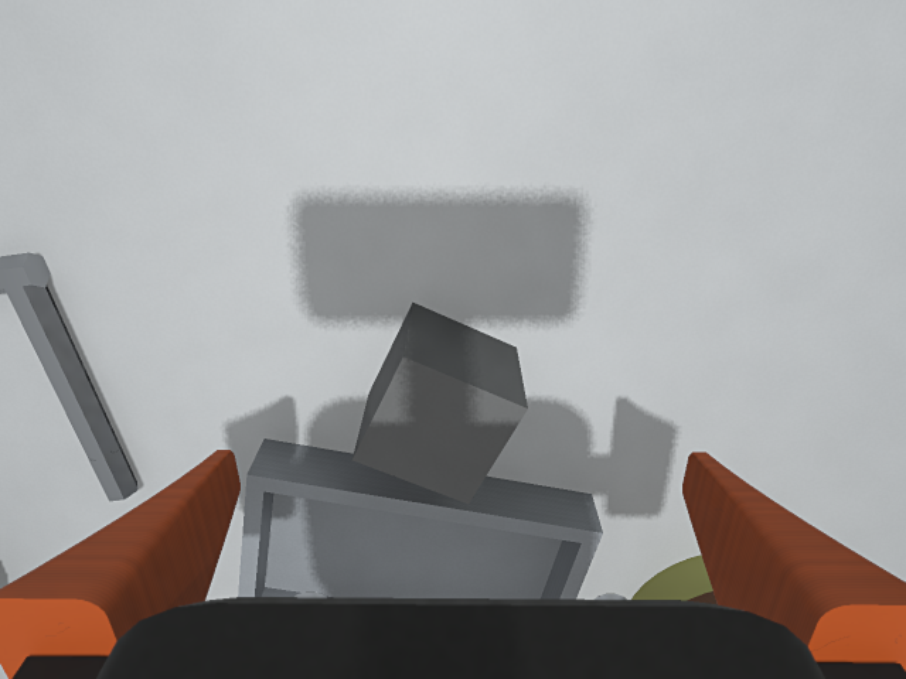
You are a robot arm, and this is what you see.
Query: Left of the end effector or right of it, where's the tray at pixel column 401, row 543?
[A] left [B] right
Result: A
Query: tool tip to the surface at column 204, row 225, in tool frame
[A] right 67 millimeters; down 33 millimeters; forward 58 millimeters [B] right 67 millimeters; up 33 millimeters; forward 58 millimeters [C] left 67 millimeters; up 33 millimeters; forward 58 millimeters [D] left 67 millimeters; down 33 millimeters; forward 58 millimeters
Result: C
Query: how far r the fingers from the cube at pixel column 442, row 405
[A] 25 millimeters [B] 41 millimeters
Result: A
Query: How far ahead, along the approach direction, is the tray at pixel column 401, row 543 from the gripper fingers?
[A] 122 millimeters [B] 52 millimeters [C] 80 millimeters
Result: B
